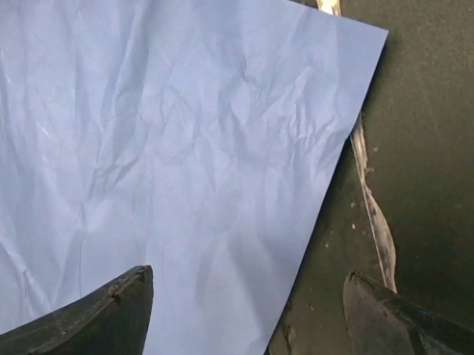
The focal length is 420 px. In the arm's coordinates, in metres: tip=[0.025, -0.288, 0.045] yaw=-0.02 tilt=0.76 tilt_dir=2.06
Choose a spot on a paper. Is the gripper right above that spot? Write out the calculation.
Paper: pixel (100, 133)
Where the gripper would land: (270, 260)
Offset right in the picture ≈ -0.087 m
Offset up in the picture ≈ 0.050 m
Picture right, in the arm's axes = (cos(yaw), sin(yaw)) = (cos(-0.02), sin(-0.02)) = (1.000, -0.020)
Picture up, in the arm's axes = (-sin(yaw), cos(yaw)) = (0.020, 1.000)
Move = offset right × picture right + offset up × picture up = -0.087 × (1.000, -0.020) + 0.050 × (0.020, 1.000) = (-0.086, 0.052) m
Target = tip + move = (0.025, -0.288) + (-0.086, 0.052) = (-0.061, -0.236) m
Length of the move = √((-0.086)² + 0.052²) = 0.100 m
Lined up (within 0.02 m)? 0.100 ≥ 0.02, so no
